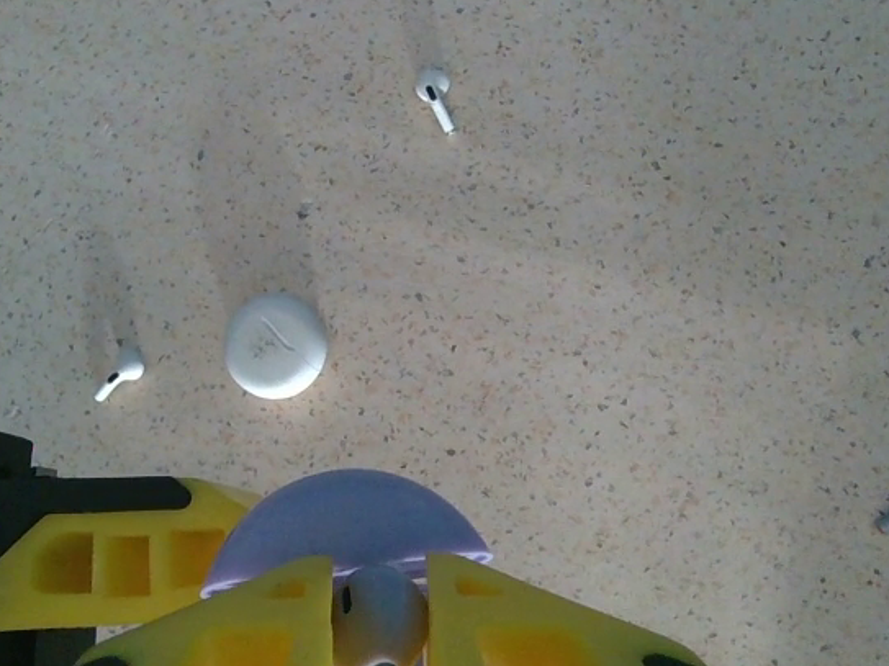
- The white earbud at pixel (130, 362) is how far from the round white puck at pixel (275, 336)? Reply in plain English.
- It's about 8.1 cm.
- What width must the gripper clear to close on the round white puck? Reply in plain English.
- I'd estimate 4.8 cm.
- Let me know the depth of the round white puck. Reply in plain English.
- 29.5 cm from the camera.
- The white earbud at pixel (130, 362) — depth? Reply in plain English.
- The white earbud at pixel (130, 362) sits about 31.9 cm away.
